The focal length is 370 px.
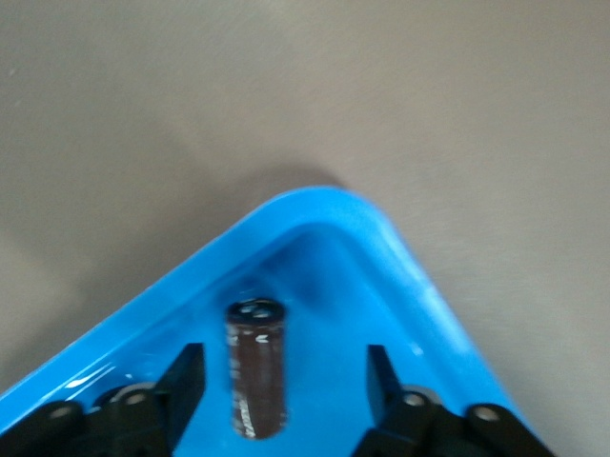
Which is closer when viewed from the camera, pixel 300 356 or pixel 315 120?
pixel 315 120

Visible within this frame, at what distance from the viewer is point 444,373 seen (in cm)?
17.7

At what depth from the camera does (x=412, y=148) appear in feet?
0.559

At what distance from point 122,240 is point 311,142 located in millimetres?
104

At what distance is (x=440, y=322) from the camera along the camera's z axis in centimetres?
15.5

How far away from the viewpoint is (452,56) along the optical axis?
0.161m

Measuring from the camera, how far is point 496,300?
189 millimetres

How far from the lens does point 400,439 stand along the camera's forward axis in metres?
0.087

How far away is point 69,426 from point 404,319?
135mm

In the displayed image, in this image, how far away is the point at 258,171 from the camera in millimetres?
173

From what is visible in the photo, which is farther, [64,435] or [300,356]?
[300,356]

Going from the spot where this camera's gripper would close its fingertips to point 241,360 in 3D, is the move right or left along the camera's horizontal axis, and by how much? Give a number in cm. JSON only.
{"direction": "left", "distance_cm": 1.9}

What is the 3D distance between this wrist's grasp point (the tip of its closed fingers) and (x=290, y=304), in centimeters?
3.4

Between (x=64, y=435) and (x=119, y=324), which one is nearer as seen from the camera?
(x=64, y=435)

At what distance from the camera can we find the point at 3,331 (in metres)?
0.194

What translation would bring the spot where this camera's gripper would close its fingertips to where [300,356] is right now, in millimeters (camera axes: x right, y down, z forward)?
(7, 3, 29)

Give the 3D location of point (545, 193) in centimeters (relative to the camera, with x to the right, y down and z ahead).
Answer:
(11.4, -1.9, 17.5)

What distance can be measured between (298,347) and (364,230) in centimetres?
8.2

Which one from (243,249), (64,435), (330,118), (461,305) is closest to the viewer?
(64,435)

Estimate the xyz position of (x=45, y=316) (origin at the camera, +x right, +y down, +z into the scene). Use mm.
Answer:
(-137, 44, 191)

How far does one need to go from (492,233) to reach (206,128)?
146 mm

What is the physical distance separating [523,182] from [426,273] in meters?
0.063

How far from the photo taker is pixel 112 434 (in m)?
0.099

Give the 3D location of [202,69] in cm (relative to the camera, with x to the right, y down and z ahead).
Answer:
(-4.7, -7.2, 16.2)

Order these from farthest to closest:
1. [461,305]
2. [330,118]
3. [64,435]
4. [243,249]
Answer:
[461,305], [330,118], [243,249], [64,435]

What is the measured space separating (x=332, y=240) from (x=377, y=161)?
0.140 ft

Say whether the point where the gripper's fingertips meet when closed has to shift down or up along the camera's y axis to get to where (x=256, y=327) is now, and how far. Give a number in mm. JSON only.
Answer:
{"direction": "up", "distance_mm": 21}
